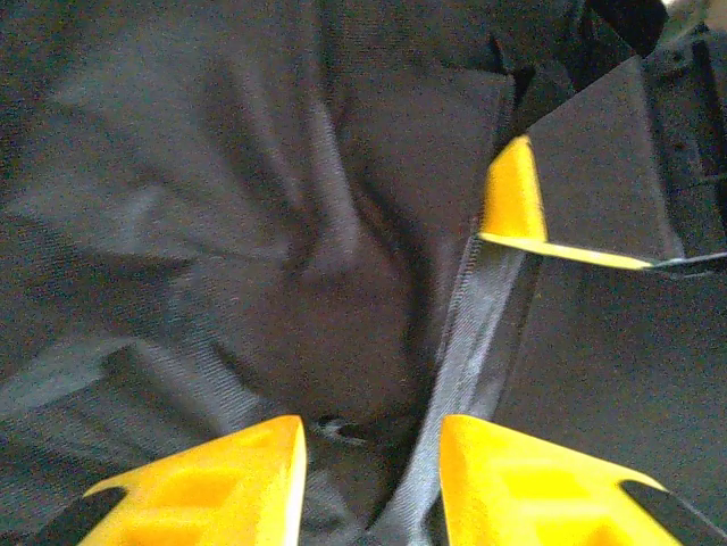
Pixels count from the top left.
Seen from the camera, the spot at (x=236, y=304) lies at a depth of 15.7 cm.
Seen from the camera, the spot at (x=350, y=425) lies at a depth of 16.3 cm.
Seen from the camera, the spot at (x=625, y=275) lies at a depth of 22.0 cm.
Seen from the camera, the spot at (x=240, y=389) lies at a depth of 15.5 cm.
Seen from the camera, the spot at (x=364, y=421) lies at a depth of 16.5 cm.
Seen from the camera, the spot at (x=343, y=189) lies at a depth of 15.9 cm.
